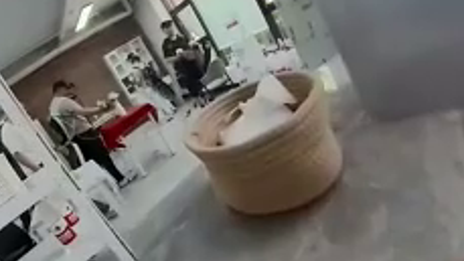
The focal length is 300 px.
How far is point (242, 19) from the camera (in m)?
4.53
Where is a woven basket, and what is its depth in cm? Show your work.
Pixel: (284, 168)
Edge pixels: (205, 166), (332, 128)
Apparent size = sqrt((332 - 205)^2 + (166 - 128)^2) = 133 px
True size ≈ 11.9 cm
Distance = focal length * true size / apparent size = 300 * 11.9 / 133 = 26.8 cm
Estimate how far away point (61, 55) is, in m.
4.96
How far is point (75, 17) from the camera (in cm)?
458.8
